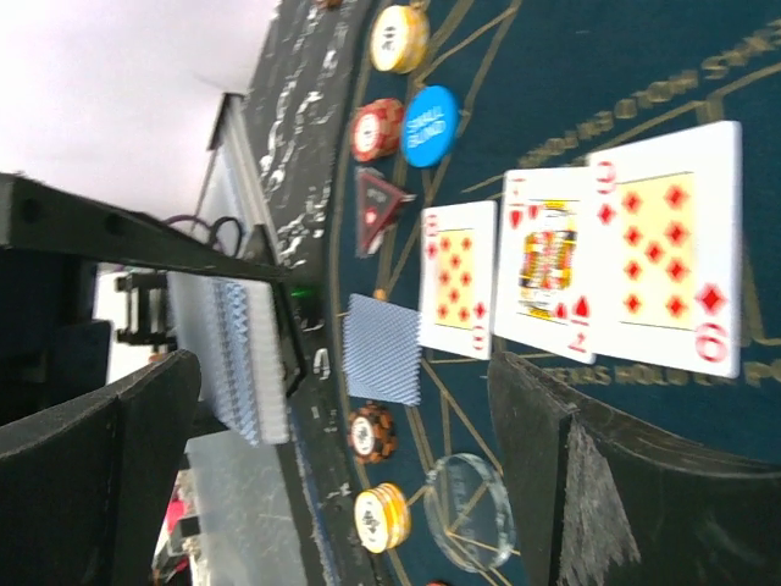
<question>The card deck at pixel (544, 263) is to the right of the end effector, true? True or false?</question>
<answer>True</answer>
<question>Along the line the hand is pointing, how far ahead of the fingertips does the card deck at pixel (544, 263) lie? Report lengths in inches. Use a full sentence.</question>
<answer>Only counting the approach direction, the card deck at pixel (544, 263) is forward of the fingertip plane by 3.8 inches.</answer>
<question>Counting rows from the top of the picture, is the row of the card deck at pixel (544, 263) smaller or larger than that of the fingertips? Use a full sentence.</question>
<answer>The row number is smaller for the card deck at pixel (544, 263).</answer>
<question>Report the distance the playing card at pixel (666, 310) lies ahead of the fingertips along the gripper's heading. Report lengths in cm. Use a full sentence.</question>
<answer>The forward offset of the playing card at pixel (666, 310) from the gripper's fingertips along the tool axis is 4.4 centimeters.</answer>
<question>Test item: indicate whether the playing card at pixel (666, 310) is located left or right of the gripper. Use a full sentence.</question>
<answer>To center on the playing card at pixel (666, 310), the arm must translate right.</answer>
